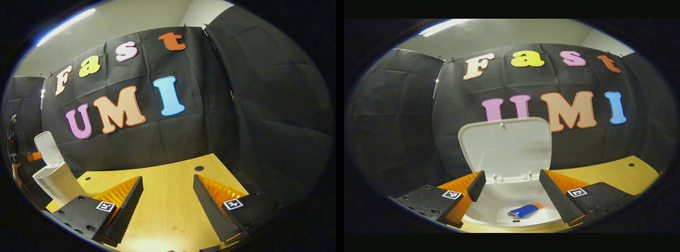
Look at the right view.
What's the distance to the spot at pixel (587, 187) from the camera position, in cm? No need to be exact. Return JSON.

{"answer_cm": 7}

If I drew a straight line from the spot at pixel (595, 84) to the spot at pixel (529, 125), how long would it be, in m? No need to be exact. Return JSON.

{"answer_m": 0.61}

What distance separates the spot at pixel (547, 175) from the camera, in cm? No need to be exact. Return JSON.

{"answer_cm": 12}

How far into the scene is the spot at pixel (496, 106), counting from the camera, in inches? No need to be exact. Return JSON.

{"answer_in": 26}

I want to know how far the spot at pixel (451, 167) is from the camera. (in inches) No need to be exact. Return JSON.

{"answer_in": 30}

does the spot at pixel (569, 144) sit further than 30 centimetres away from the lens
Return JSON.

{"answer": true}

